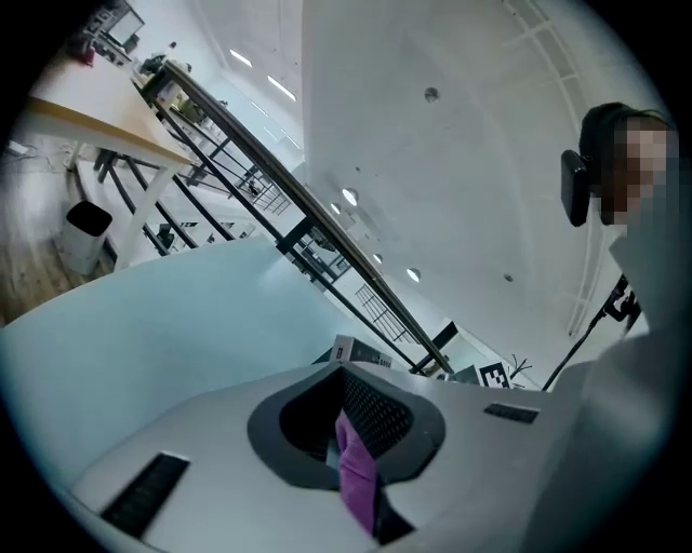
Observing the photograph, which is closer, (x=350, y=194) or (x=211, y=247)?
(x=211, y=247)

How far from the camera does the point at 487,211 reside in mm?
2236

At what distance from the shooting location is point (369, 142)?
3.006m

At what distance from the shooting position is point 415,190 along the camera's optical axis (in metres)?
3.244

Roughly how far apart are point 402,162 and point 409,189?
0.649 m

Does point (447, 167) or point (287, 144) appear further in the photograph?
point (287, 144)

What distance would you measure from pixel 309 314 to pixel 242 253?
244 millimetres

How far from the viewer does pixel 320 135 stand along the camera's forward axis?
2.816 metres

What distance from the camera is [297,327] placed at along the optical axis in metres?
0.346

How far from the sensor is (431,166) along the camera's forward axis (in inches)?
99.24

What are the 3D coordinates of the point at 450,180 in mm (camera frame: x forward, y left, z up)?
(2442, -1916, 1730)

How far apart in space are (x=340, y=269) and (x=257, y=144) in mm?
7580

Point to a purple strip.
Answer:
(356, 471)

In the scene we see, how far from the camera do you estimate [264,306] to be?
0.299 metres

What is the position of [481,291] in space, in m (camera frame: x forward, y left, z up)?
(3.364, -3.380, -0.391)

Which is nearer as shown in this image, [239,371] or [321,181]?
[239,371]

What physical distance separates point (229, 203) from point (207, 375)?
3.538m

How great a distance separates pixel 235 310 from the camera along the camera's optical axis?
0.221 m
